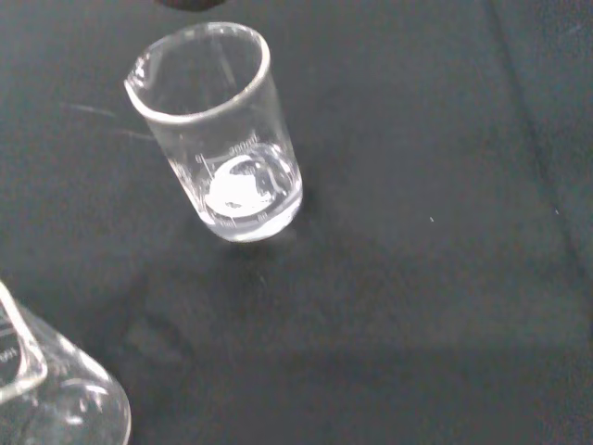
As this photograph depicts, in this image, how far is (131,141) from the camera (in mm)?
392

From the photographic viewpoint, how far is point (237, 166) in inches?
11.14

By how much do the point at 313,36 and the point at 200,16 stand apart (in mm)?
106

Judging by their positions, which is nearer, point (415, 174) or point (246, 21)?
point (415, 174)

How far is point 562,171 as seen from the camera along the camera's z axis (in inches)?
12.12

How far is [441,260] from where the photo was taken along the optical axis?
291 mm

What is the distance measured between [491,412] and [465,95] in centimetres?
19.6

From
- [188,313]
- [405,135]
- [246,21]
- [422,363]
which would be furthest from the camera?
[246,21]

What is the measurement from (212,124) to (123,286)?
4.71 inches

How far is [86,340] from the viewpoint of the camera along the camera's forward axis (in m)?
0.306

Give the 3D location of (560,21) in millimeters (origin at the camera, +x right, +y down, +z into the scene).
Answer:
(172, -133, 376)

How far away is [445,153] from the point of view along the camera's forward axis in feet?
1.087

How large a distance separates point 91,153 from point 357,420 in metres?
0.258

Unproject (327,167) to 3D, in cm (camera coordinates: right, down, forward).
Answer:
(1.7, -3.4, 34.3)

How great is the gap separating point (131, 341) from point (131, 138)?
0.156m

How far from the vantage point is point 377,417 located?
252mm

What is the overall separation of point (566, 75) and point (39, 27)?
0.429 metres

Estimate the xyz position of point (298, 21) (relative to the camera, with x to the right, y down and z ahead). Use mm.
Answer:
(0, -154, 433)

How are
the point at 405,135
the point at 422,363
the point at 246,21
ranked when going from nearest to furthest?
the point at 422,363, the point at 405,135, the point at 246,21

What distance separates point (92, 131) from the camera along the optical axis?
40.6 centimetres

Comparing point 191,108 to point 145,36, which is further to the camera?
point 145,36

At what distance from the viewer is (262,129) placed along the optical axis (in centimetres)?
27.8
